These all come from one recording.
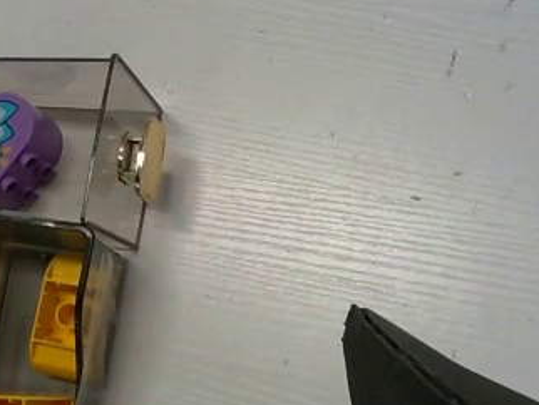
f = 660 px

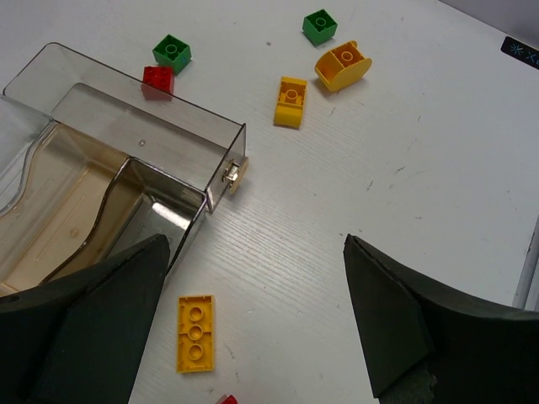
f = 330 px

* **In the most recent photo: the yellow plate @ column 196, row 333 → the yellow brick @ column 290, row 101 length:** 270mm
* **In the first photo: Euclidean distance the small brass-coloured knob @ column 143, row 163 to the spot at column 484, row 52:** 172mm
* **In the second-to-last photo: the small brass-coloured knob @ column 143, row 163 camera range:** 301mm
